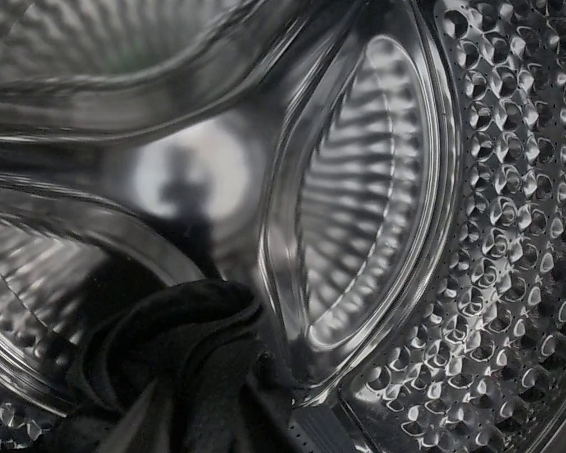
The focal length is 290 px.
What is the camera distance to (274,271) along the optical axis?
208 millimetres

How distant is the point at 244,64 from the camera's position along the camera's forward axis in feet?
0.564

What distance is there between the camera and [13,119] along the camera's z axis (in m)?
0.129

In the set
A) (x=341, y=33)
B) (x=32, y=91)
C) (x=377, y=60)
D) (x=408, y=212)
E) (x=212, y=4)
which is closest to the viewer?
(x=32, y=91)

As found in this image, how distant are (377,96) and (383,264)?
157 millimetres

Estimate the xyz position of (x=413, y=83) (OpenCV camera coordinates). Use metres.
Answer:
(0.133, -0.135, 0.268)

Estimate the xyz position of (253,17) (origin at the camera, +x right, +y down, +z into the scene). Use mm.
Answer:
(-12, -143, 175)

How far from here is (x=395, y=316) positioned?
300 millimetres

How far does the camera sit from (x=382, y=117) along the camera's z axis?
10.51 inches

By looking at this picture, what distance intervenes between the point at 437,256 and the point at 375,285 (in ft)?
0.232

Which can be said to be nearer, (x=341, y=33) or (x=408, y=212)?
(x=341, y=33)

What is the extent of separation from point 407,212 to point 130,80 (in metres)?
0.269

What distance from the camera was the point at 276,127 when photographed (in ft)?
0.605

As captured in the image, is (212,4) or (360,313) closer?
(212,4)

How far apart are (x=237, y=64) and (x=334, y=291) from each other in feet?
0.676

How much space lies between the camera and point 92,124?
14.6cm

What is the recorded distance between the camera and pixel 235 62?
0.170 m
